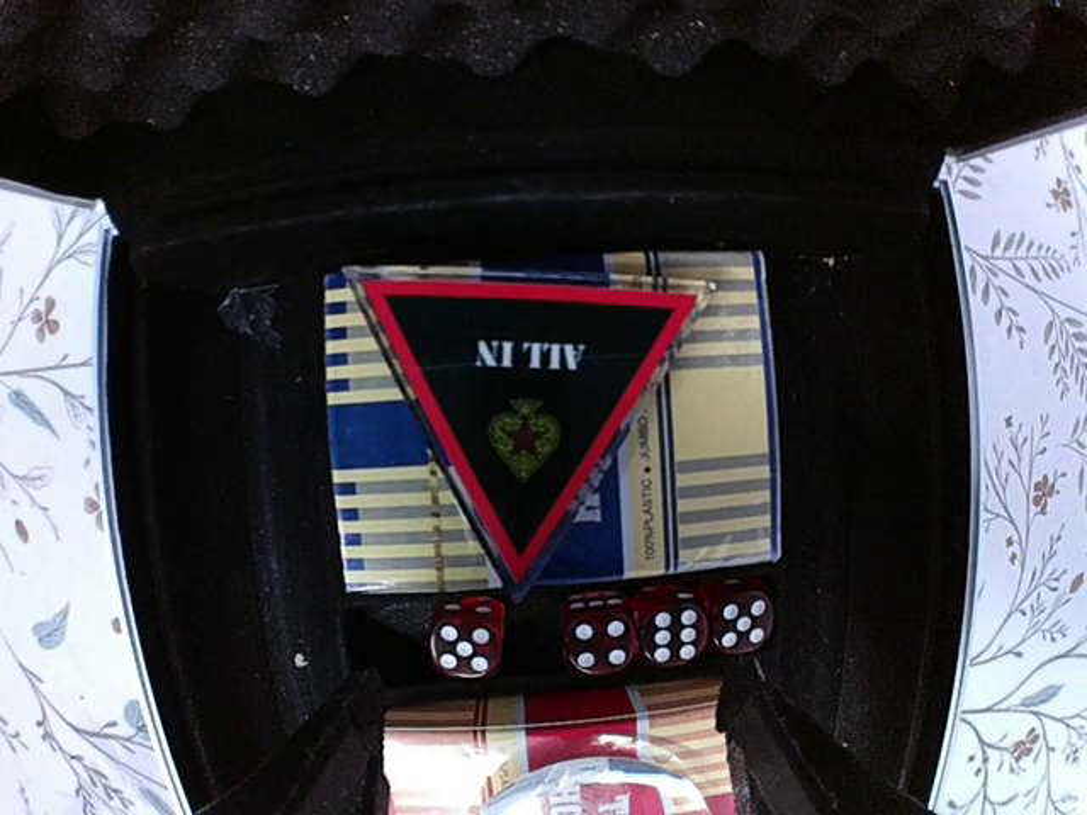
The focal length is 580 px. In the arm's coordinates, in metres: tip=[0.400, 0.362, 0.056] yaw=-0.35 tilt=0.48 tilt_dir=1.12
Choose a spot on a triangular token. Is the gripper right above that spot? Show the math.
Triangular token: at (527, 416)
Spot straight below the gripper: (545, 635)
Offset right in the image ≈ -0.004 m
Offset up in the image ≈ 0.051 m
Image right, in the arm's axes = (cos(yaw), sin(yaw)) = (cos(-0.35), sin(-0.35)) = (0.939, -0.343)
Image up, in the arm's axes = (-sin(yaw), cos(yaw)) = (0.343, 0.939)
Move = offset right * image right + offset up * image up = -0.004 * (0.939, -0.343) + 0.051 * (0.343, 0.939) = (0.014, 0.049) m
Goal = tip + move = (0.400, 0.362) + (0.014, 0.049) = (0.414, 0.411) m
Length of the move = sqrt(0.014^2 + 0.049^2) = 0.051 m
Lined up (within 0.02 m)? 0.051 >= 0.02, so no
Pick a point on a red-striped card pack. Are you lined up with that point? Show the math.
Red-striped card pack: at (510, 729)
Spot straight below the gripper: (545, 635)
Offset right in the image ≈ -0.009 m
Offset up in the image ≈ -0.016 m
Image right, in the arm's axes = (cos(yaw), sin(yaw)) = (cos(-0.35), sin(-0.35)) = (0.939, -0.343)
Image up, in the arm's axes = (-sin(yaw), cos(yaw)) = (0.343, 0.939)
Move = offset right * image right + offset up * image up = -0.009 * (0.939, -0.343) + (-0.016) * (0.343, 0.939) = (-0.014, -0.012) m
Goal = tip + move = (0.400, 0.362) + (-0.014, -0.012) = (0.386, 0.350) m
Length of the move = sqrt((-0.014)^2 + (-0.012)^2) = 0.018 m
Lined up (within 0.02 m)? 0.018 < 0.02, so yes
